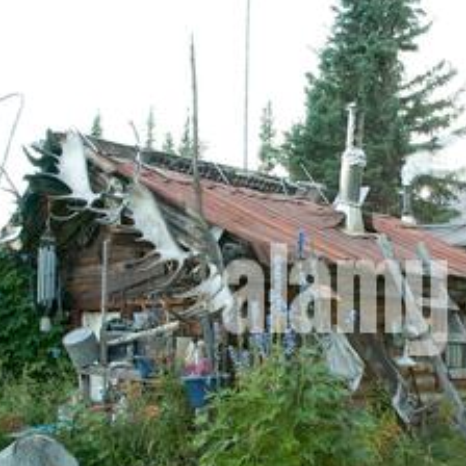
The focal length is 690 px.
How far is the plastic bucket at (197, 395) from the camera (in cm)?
582.0
